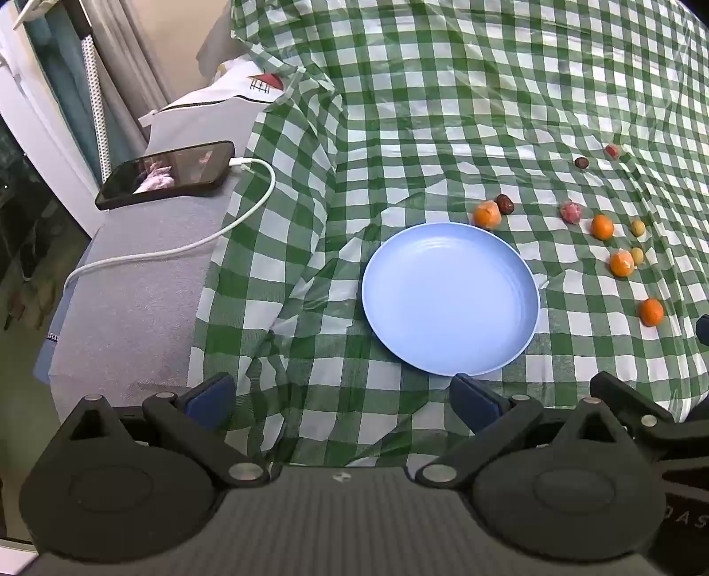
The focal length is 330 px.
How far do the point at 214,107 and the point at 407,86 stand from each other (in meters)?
0.354

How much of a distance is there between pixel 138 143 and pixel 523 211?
87.6 cm

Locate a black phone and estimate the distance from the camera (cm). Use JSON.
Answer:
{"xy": [166, 175], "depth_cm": 29.1}

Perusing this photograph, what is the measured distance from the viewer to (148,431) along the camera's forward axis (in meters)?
0.078

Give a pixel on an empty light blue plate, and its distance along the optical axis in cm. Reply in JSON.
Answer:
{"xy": [449, 299], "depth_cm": 35.9}

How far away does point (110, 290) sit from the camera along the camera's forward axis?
0.744ft

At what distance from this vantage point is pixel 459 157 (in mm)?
498

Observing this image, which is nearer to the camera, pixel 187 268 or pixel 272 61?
pixel 187 268

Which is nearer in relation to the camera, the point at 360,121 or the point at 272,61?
the point at 272,61

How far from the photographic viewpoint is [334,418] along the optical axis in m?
0.299

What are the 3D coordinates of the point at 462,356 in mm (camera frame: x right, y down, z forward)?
(122, 63, 320)

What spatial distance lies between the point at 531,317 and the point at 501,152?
0.336 meters

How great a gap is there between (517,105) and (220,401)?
67.0 cm

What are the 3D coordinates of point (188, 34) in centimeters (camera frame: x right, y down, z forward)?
(-42.7, -71.9, 61.7)

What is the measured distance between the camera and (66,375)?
17.9 cm

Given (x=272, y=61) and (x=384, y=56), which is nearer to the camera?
(x=272, y=61)

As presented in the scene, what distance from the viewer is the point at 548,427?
0.251 ft

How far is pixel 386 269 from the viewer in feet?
1.257

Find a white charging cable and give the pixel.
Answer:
(177, 250)

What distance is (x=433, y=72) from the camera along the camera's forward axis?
49.8cm
